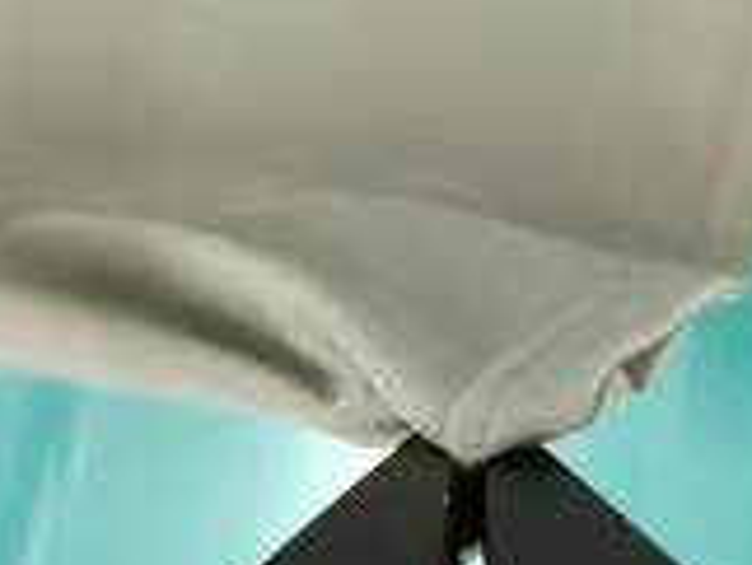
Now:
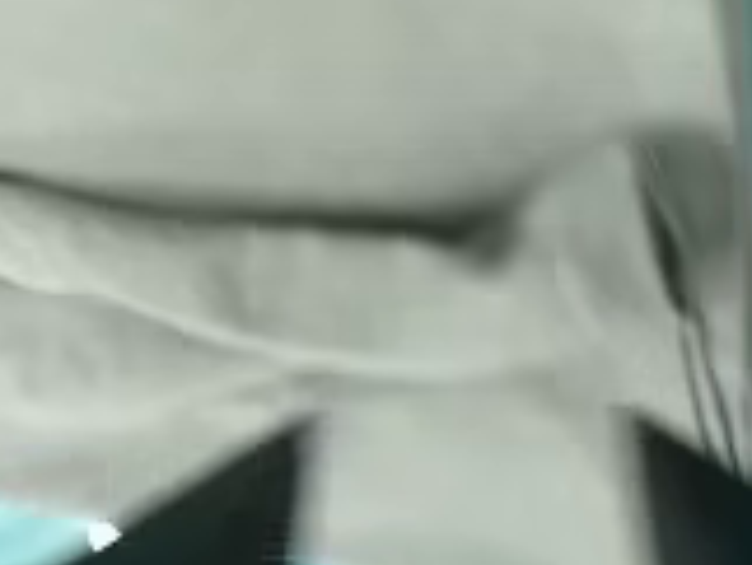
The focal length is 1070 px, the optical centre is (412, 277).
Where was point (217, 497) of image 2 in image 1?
on the gripper
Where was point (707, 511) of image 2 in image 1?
on the gripper
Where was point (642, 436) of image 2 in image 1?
on the gripper
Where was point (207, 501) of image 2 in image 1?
on the gripper
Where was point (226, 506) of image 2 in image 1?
on the gripper
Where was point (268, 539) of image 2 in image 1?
on the gripper
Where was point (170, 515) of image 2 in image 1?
on the gripper
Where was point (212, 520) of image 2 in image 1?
on the gripper
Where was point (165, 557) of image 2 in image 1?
on the gripper
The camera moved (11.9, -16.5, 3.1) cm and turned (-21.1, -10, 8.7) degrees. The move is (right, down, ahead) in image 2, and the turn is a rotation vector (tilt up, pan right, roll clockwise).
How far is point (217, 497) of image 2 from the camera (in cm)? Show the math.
Same point in image 1: it moves with the camera, so can't triangulate
Depth by eye ≈ 13.4 cm
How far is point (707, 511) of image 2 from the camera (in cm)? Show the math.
Same point in image 1: it moves with the camera, so can't triangulate
Depth by eye ≈ 12.7 cm
